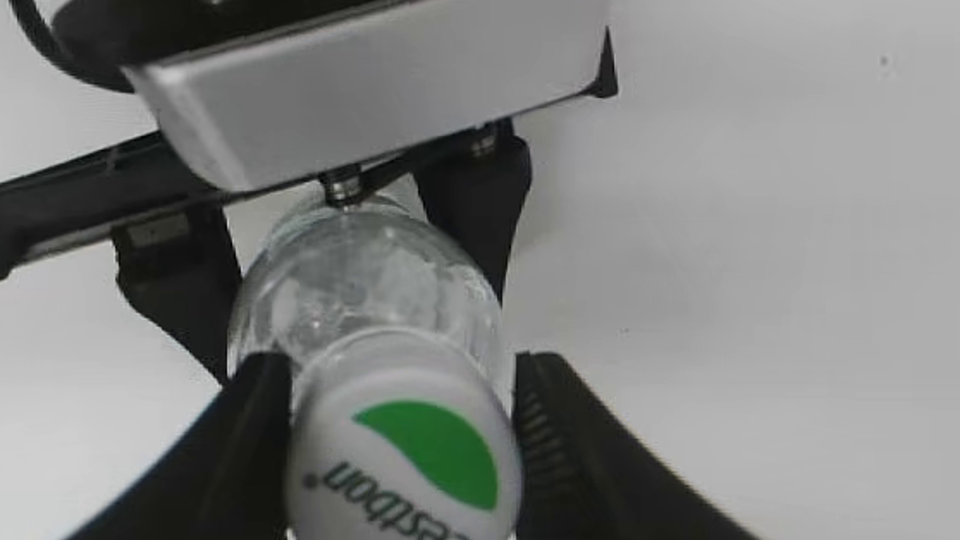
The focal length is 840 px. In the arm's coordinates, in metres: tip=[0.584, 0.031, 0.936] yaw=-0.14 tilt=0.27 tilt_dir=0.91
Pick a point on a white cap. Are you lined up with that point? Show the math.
White cap: pixel (405, 489)
Going straight down, the gripper lands at: (405, 419)
Offset right in the picture ~ -0.002 m
Offset up in the picture ~ -0.003 m
Picture right, in the arm's axes = (cos(yaw), sin(yaw)) = (cos(-0.14), sin(-0.14)) = (0.990, -0.140)
Picture up, in the arm's axes = (-sin(yaw), cos(yaw)) = (0.140, 0.990)
Move = offset right * picture right + offset up * picture up = -0.002 * (0.990, -0.140) + (-0.003) * (0.140, 0.990) = (-0.002, -0.003) m
Target = tip + move = (0.584, 0.031) + (-0.002, -0.003) = (0.582, 0.028) m
Distance to move = sqrt((-0.002)**2 + (-0.003)**2) = 0.004 m
Lined up (within 0.02 m)? 0.004 < 0.02, so yes
